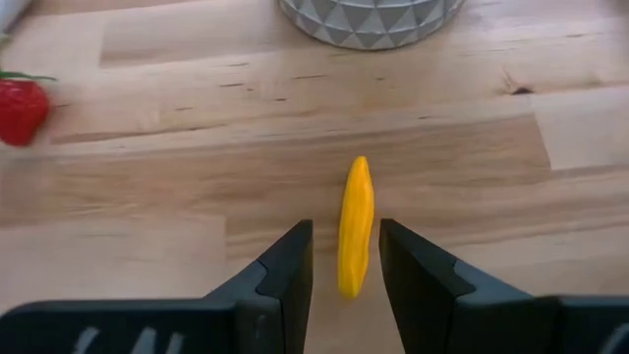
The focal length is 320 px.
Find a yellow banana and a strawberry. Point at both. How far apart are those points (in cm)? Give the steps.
Yellow banana: pixel (357, 212), depth: about 14.8 cm
Strawberry: pixel (25, 104), depth: about 16.3 cm
Offset across the image: about 17.8 cm
Depth offset = 16.3 - 14.8 = 1.5 cm
Straight-line distance = sqrt(offset across the image^2 + depth offset^2) = sqrt(17.8^2 + 1.5^2) = 17.9 cm
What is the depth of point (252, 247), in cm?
15.7
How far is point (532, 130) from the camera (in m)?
0.17
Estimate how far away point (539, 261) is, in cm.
15.1
